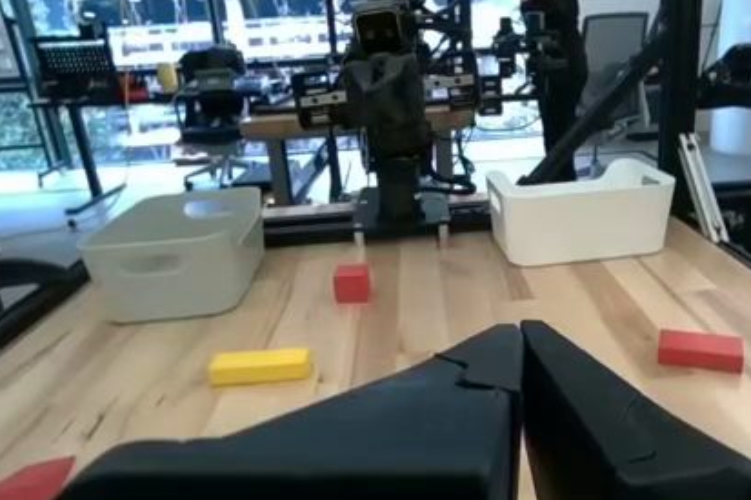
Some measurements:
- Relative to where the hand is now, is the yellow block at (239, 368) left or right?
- Left
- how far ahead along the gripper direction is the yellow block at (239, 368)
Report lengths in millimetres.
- About 294mm
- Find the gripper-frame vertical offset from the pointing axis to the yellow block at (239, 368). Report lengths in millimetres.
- 187mm down
